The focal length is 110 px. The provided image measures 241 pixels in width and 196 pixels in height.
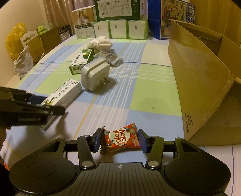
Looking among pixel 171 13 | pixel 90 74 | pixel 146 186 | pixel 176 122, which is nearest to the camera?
pixel 146 186

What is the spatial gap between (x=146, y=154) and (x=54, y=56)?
53.6 cm

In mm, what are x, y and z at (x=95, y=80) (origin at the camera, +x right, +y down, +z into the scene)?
(-49, -48, 219)

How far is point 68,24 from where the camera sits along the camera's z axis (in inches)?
47.93

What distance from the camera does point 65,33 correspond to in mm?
1180

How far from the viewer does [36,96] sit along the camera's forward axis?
199 mm

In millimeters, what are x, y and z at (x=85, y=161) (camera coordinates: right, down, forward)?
(-21, 34, 60)

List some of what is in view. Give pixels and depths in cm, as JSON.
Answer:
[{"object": "ointment box", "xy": [65, 95], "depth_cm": 20.6}, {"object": "open cardboard box", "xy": [200, 84], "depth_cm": 11.5}, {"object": "red wedding candy", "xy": [121, 139], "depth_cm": 13.1}]

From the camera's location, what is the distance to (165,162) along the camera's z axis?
0.13 meters

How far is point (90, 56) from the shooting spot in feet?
1.04

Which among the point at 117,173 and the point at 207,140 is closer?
the point at 117,173

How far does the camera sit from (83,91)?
0.25 metres

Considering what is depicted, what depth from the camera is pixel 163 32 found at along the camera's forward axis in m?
0.41

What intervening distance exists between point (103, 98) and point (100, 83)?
0.04 meters

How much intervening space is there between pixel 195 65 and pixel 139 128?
0.13 meters

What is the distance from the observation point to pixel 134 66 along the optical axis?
0.30 m

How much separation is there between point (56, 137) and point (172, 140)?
0.648ft

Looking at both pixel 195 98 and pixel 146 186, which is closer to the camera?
pixel 146 186
